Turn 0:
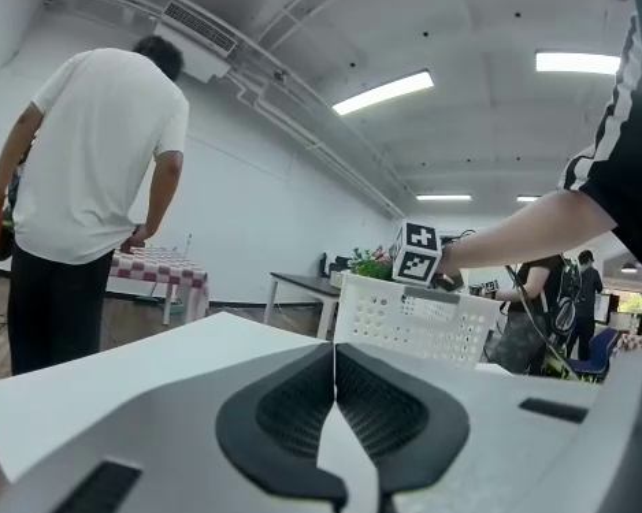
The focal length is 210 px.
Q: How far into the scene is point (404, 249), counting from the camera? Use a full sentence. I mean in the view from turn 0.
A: Relative to the camera, point (404, 249) sits at a depth of 0.30m.
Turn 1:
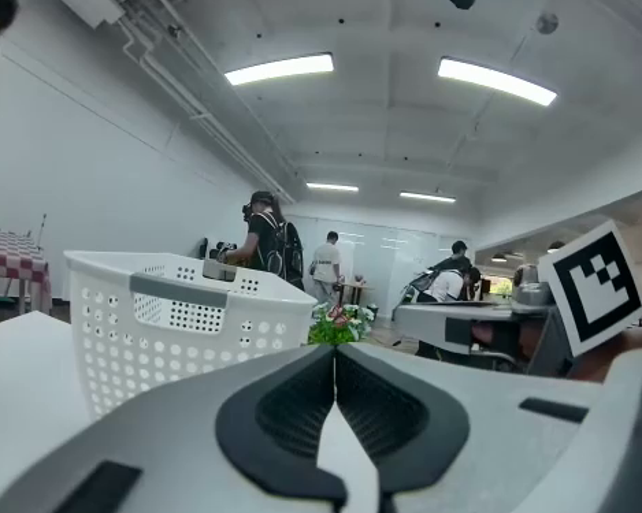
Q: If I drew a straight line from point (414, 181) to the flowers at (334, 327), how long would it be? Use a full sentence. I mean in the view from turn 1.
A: Taking depth into account, point (414, 181) and the flowers at (334, 327) are 5.49m apart.
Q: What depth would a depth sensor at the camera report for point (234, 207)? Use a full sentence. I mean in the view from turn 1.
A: The distance from the camera to point (234, 207) is 4.18m.
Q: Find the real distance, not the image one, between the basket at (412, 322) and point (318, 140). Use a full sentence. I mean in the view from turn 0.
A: The straight-line distance between the basket at (412, 322) and point (318, 140) is 3.20m.
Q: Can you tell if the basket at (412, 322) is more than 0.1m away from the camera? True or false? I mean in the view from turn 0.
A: True.
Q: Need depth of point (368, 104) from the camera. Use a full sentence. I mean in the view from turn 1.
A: The photo places point (368, 104) at a depth of 2.81m.
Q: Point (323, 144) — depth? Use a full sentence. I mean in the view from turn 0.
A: The distance from the camera to point (323, 144) is 2.93m.
